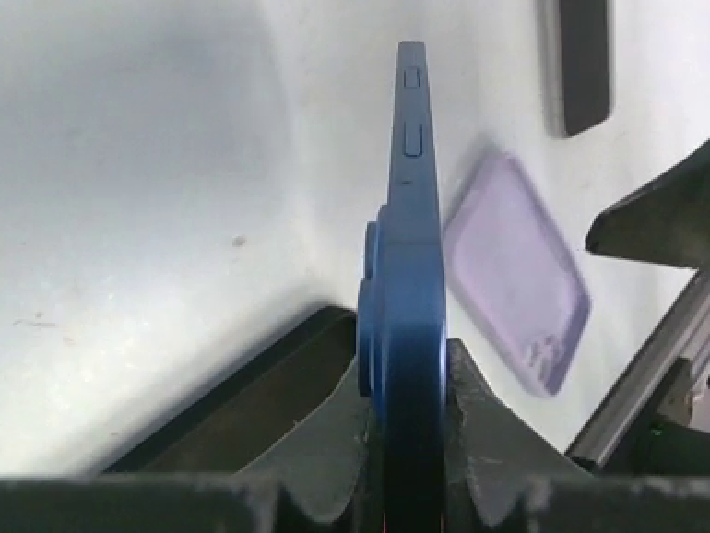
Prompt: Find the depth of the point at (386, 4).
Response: Roughly 295 mm.

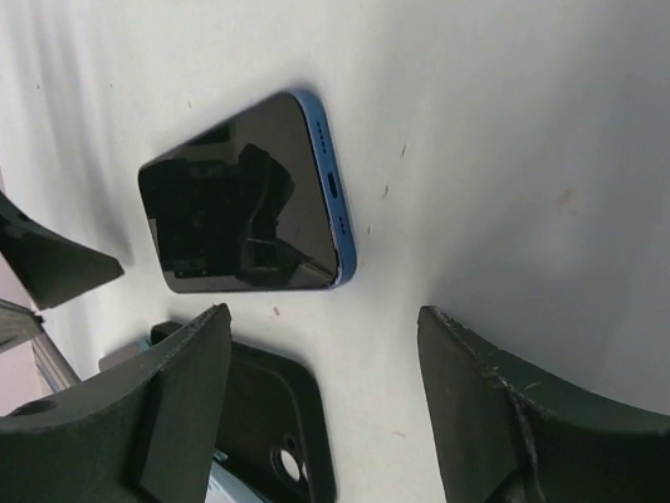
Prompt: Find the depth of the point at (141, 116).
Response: Roughly 273 mm.

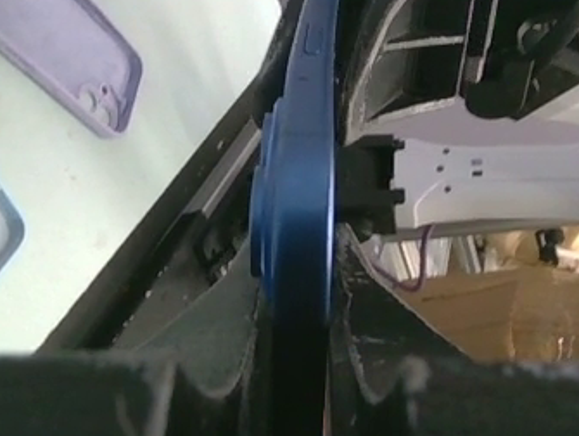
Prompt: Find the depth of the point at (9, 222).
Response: Roughly 389 mm.

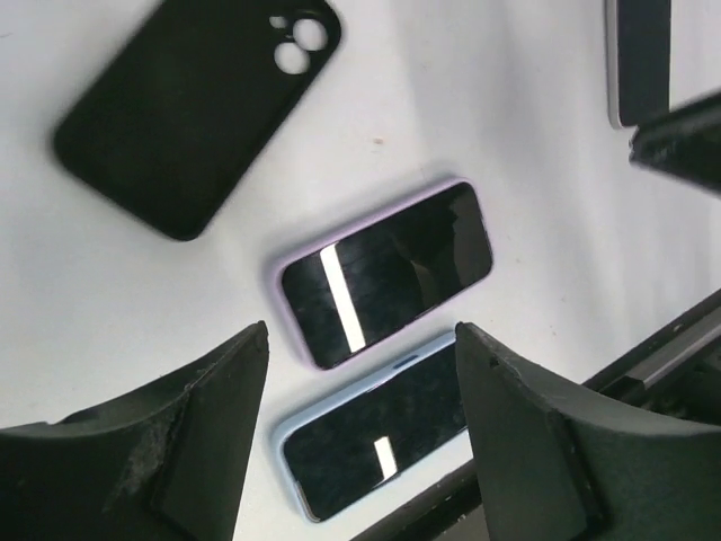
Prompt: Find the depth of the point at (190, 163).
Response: Roughly 218 mm.

